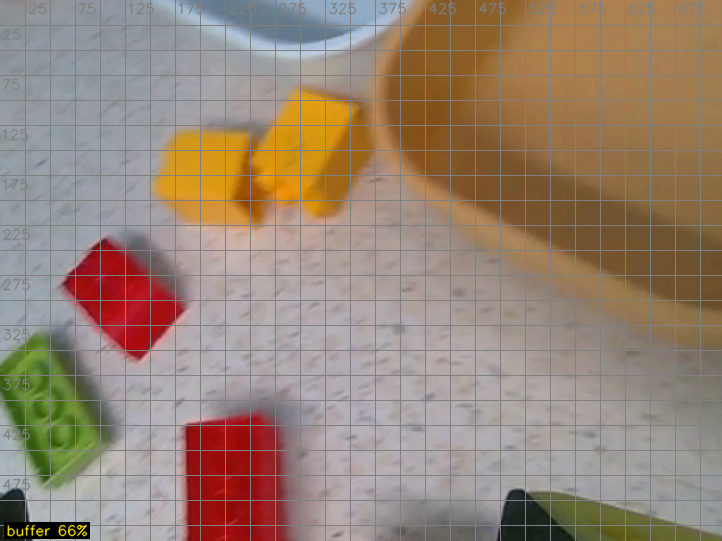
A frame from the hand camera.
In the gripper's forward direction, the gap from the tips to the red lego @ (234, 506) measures 13.7 cm.
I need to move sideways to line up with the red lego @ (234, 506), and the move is 0.8 cm to the left.
